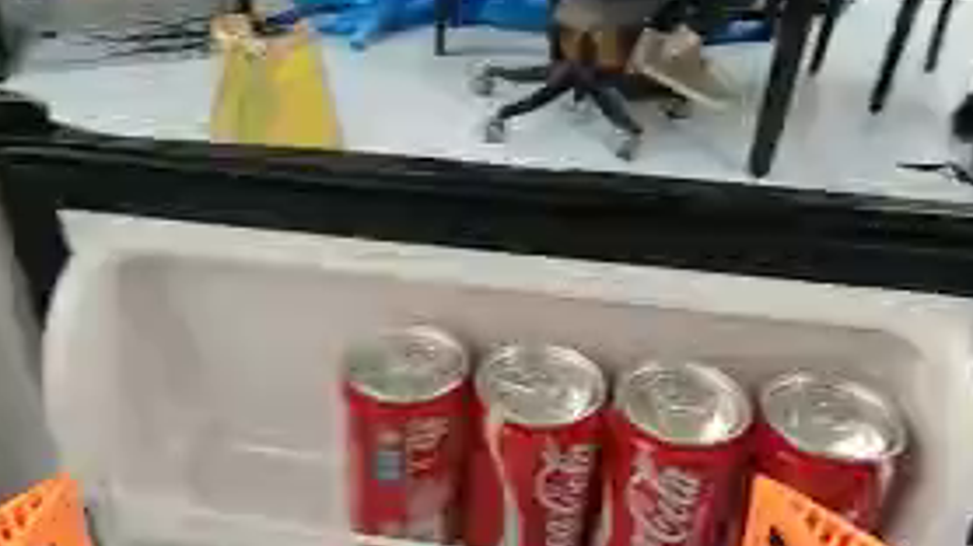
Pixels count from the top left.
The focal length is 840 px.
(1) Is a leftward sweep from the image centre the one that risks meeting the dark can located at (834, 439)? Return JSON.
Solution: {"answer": "no"}
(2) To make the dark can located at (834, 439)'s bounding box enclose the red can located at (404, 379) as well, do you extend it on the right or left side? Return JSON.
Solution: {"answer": "left"}
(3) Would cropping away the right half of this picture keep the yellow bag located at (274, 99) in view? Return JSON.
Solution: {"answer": "yes"}
